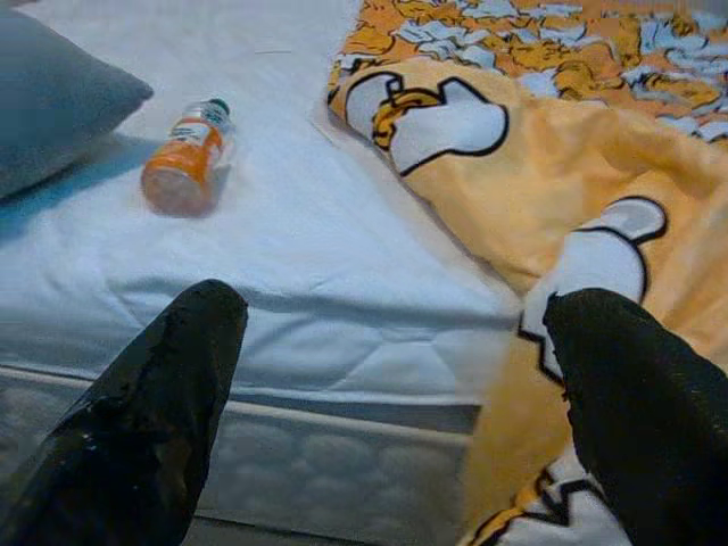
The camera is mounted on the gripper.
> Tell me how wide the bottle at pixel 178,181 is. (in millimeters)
55 millimeters
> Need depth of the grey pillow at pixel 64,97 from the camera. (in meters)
0.404 meters
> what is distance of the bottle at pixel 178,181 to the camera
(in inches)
16.0 inches
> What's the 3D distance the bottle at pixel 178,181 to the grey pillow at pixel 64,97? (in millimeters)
121 millimeters
